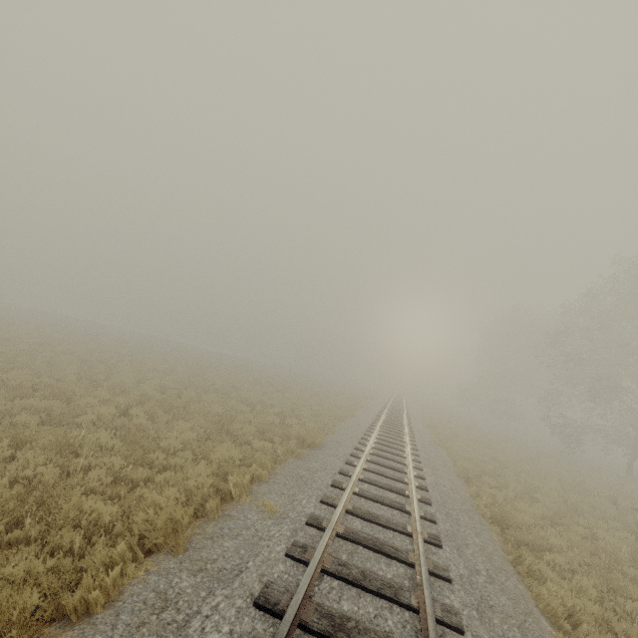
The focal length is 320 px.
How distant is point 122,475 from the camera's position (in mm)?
6871

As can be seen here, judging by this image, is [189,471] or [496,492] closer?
[189,471]

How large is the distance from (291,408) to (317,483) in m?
11.2

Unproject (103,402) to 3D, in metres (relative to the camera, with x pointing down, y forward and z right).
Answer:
(2.88, 11.03, -7.46)

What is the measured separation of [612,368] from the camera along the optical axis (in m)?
28.5

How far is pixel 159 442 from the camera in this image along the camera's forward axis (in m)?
8.45

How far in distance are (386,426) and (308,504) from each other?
13.3 m

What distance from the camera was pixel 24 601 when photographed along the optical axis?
317cm

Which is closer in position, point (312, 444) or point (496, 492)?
point (312, 444)

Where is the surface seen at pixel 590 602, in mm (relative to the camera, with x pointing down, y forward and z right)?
(5439, 6117, 5209)

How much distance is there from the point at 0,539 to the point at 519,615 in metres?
7.74

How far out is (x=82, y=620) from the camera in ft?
10.8

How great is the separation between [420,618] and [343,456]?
22.1 feet

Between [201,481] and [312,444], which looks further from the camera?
[312,444]

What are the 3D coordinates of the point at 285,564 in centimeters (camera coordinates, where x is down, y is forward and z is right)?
(350, 454, -48)

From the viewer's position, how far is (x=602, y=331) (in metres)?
25.7

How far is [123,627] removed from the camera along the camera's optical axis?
10.6 ft

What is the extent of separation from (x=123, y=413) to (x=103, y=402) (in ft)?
2.50

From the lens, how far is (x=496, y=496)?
37.6ft

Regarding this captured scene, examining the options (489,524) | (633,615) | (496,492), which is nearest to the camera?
(633,615)

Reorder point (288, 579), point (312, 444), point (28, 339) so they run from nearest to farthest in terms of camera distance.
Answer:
point (288, 579)
point (312, 444)
point (28, 339)

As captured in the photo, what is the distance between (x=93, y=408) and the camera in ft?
33.4
